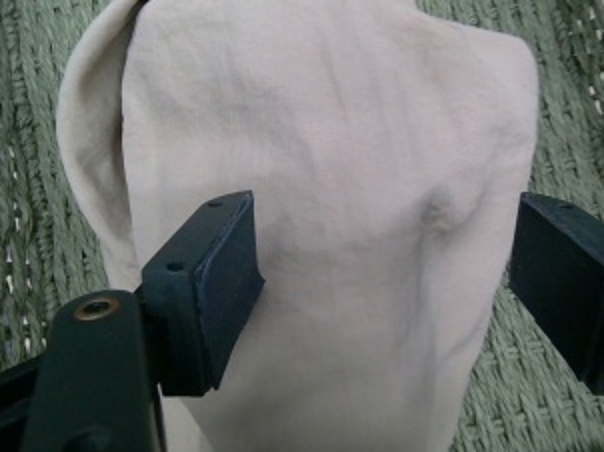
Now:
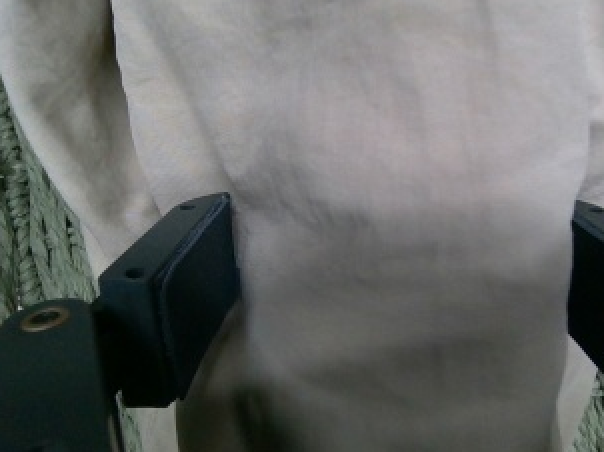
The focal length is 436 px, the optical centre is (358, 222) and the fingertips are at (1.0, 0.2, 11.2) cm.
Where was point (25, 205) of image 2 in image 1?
[49, 243]
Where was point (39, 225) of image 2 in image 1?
[60, 257]
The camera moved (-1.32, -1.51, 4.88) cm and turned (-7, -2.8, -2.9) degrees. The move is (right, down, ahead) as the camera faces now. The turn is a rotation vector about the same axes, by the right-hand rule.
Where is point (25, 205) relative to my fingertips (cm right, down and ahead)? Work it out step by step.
Match in image 1: (49, 243)
Lens distortion: small
Without the rotation = (49, 243) rotated by (7, 2.8, 2.9) degrees = (80, 175)
Parallax in x = 80 - 25 = 55 px
Pixels from centre = 80 - 358 = -278 px
Depth = (focal length × move right - pixels from centre × move ahead) / parallax = (436 × (-1.32) - (-278) × 4.88) / 55 = (-575.52 - (-1356.64)) / 55 = 781.12 / 55 = 14.2 cm
Right of the camera ≈ -11.0 cm
Down from the camera ≈ -0.6 cm
Offset = (right, down, depth) - fingertips = (-11.0, -0.6, 14.2) - (1.0, 0.2, 11.2) = (-12.0, -0.8, 3.0) cm
Between the fingers? no
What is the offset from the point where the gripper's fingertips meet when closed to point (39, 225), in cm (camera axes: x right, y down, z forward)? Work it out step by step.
Match in image 1: (60, 257)
Lens distortion: small
Without the rotation = (60, 257) rotated by (7, 2.8, 2.9) degrees = (90, 189)
Parallax in x = 90 - 39 = 51 px
Pixels from centre = 90 - 358 = -268 px
Depth = (focal length × move right - pixels from centre × move ahead) / parallax = (436 × (-1.32) - (-268) × 4.88) / 51 = (-575.52 - (-1307.84)) / 51 = 732.32 / 51 = 14.4 cm
Right of the camera ≈ -10.7 cm
Down from the camera ≈ 0.1 cm
Offset = (right, down, depth) - fingertips = (-10.7, 0.1, 14.4) - (1.0, 0.2, 11.2) = (-11.7, -0.1, 3.2) cm
Between the fingers? no
